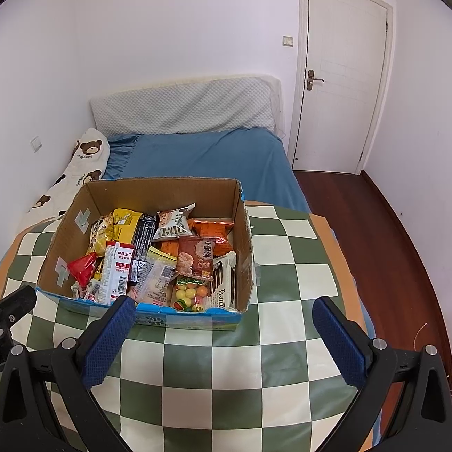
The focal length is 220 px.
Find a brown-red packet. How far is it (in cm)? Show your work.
Pixel: (194, 263)
Edge pixels: (178, 255), (212, 259)
Size in the image = √((212 - 178)² + (259 - 255)²) = 34 px
Actual size ≈ 5.5 cm
Distance from the camera = focal length × actual size / size in the image = 220 × 5.5 / 34 = 35.6 cm
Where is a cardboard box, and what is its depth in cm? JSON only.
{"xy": [217, 198], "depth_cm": 42.2}
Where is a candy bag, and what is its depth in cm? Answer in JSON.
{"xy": [217, 229], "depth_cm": 39.0}
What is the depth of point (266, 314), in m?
0.337
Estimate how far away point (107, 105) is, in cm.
129.8
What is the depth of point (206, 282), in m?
0.328
